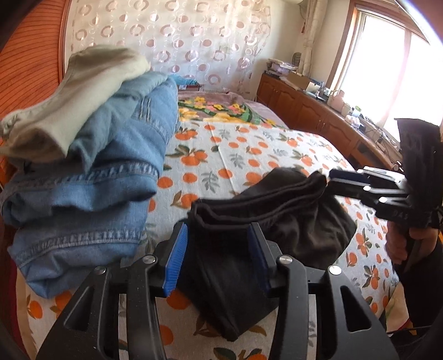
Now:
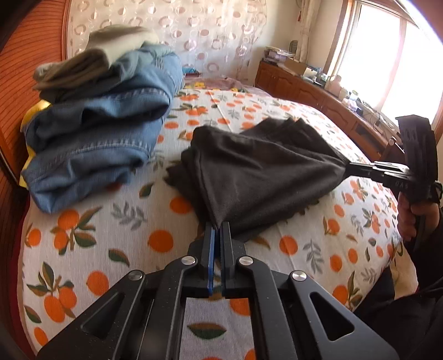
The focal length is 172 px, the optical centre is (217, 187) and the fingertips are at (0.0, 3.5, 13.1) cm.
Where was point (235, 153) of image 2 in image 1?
[239, 238]
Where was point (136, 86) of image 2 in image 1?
[113, 159]
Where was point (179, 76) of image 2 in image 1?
[173, 118]
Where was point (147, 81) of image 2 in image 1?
[126, 151]
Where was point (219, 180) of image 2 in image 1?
[225, 277]
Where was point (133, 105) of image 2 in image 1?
[110, 195]
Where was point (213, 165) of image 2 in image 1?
[216, 259]
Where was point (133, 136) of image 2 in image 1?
[117, 225]
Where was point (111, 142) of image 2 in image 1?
[93, 236]
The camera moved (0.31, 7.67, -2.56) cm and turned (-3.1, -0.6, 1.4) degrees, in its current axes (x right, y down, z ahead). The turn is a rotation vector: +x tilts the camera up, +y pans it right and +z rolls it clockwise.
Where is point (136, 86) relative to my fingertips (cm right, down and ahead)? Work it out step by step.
In image 1: (113, 159)
Lens distortion: too large to triangulate
Depth by eye: about 13.7 cm
Right of the camera: about -8.2 cm
Down from the camera: about -10.1 cm
From the fingertips = (right, down, depth) - fingertips = (-8.2, -10.1, 13.7) - (0.0, 3.5, 13.1) = (-8.2, -13.6, 0.6) cm
Between the fingers? no
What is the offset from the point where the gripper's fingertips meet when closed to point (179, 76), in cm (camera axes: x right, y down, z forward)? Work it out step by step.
In image 1: (173, 118)
Lens distortion: too large to triangulate
Depth by eye: about 22.7 cm
Right of the camera: about -6.0 cm
Down from the camera: about -17.5 cm
From the fingertips = (right, down, depth) - fingertips = (-6.0, -17.5, 22.7) - (0.0, 3.5, 13.1) = (-6.0, -21.0, 9.6) cm
Between the fingers? no
